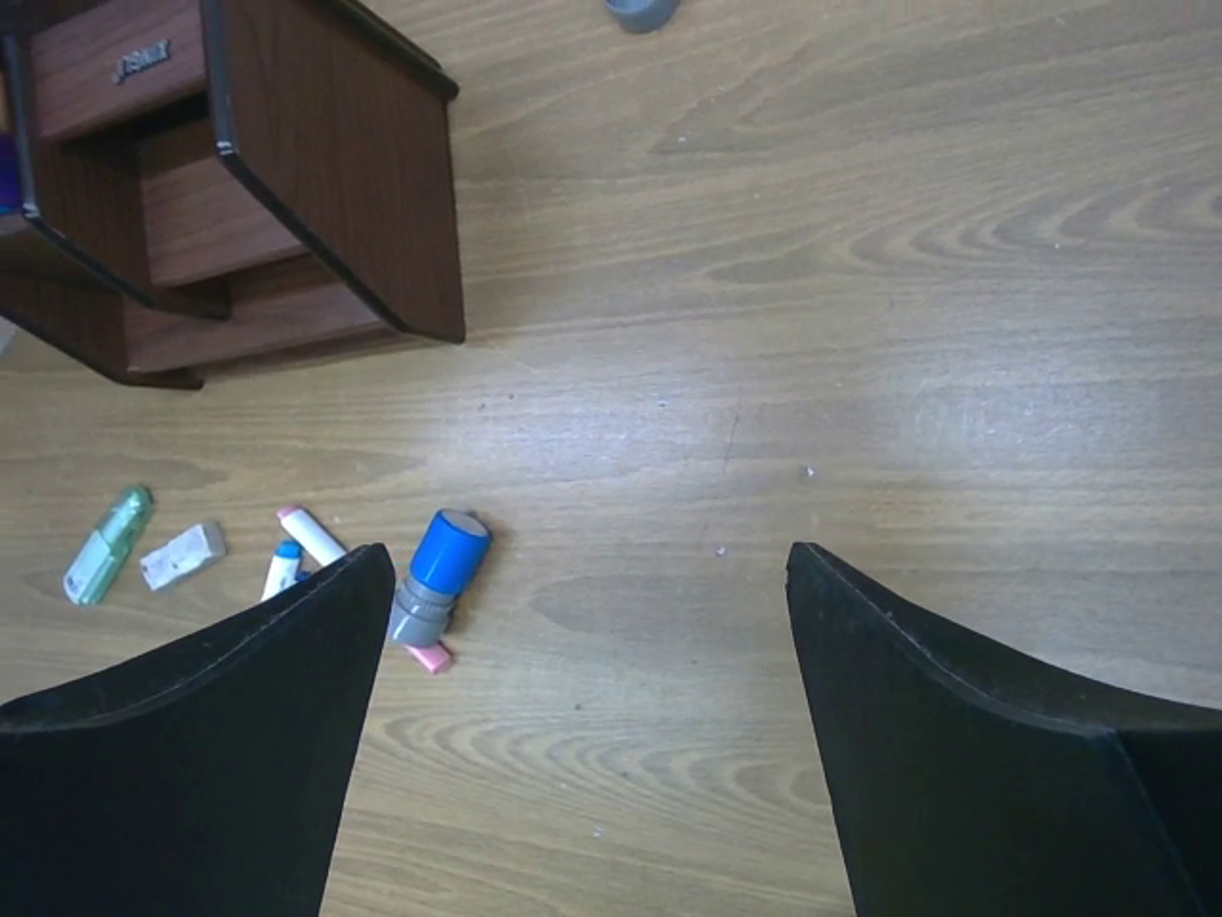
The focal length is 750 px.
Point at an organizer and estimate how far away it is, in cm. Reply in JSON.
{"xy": [235, 161], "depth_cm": 24.6}
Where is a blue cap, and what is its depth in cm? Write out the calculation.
Pixel: (455, 543)
Edge pixels: (431, 589), (469, 517)
Size in the image = √((469 - 431)² + (589 - 517)²) = 81 px
Actual size ≈ 3.7 cm
Depth = focal length × actual size / size in the image = 750 × 3.7 / 81 = 34.3 cm
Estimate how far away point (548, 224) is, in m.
0.347
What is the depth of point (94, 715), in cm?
7.1
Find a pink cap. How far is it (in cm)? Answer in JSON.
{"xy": [434, 658], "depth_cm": 35.8}
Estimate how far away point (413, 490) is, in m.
0.374
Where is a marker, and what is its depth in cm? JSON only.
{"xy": [287, 562], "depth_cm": 39.4}
